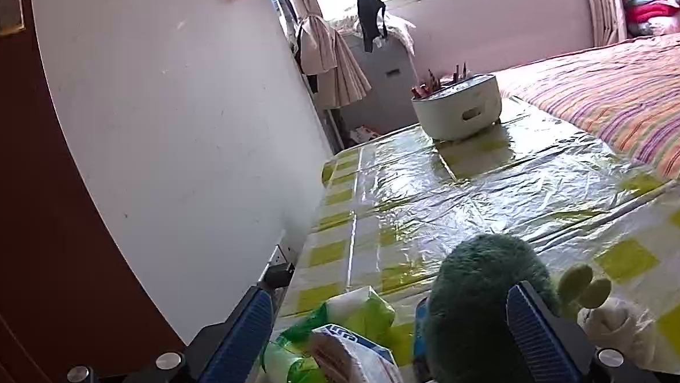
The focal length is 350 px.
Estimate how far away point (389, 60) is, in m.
2.08
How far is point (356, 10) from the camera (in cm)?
185.7
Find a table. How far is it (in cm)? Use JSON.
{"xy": [505, 194], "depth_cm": 50.9}
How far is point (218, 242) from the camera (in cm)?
65.6
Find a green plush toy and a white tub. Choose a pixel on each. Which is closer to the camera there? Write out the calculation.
Green plush toy: pixel (476, 321), depth ≈ 16.8 cm
White tub: pixel (459, 107), depth ≈ 76.7 cm
Depths: 16.8 < 76.7
Closer: green plush toy
